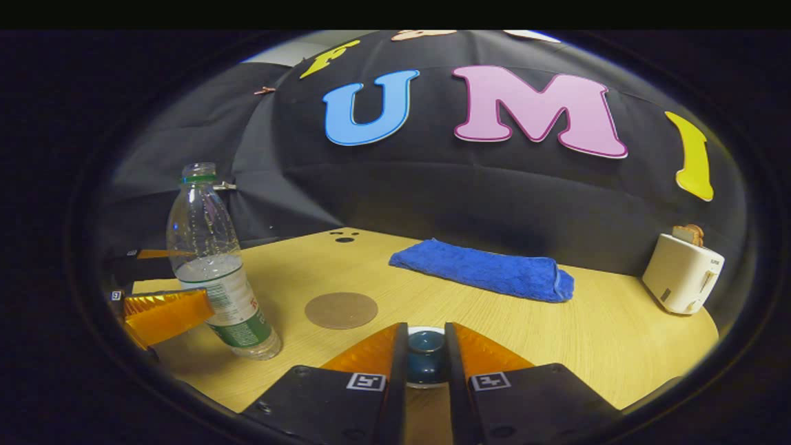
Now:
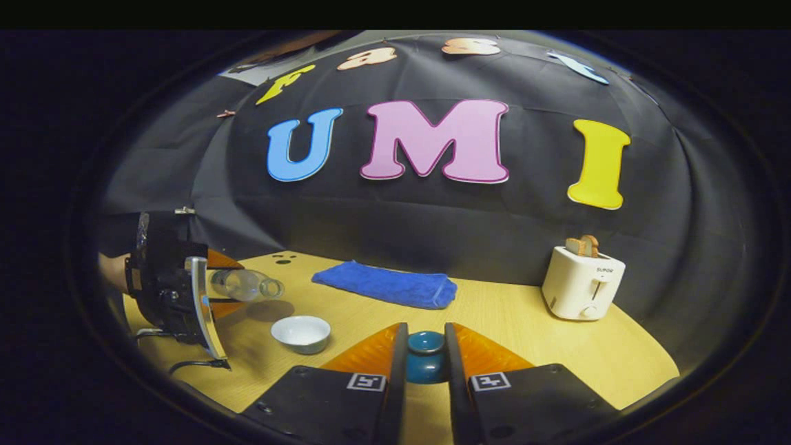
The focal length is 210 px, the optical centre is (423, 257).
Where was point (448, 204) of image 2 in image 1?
[557, 181]
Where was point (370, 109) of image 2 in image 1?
[455, 70]
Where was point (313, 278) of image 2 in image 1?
[392, 261]
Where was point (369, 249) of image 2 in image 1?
[460, 223]
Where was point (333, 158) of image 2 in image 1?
[415, 118]
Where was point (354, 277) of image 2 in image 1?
[447, 260]
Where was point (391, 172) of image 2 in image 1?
[496, 134]
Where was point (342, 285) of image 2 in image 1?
[434, 270]
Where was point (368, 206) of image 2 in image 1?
[464, 173]
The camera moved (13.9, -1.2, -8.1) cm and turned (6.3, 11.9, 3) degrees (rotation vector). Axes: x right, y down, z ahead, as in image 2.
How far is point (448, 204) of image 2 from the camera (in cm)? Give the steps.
Same point in image 1: (557, 181)
Lens distortion: too large to triangulate
Estimated depth: about 49.4 cm
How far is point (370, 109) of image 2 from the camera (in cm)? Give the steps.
Same point in image 1: (455, 70)
Lens distortion: too large to triangulate
Estimated depth: about 40.9 cm
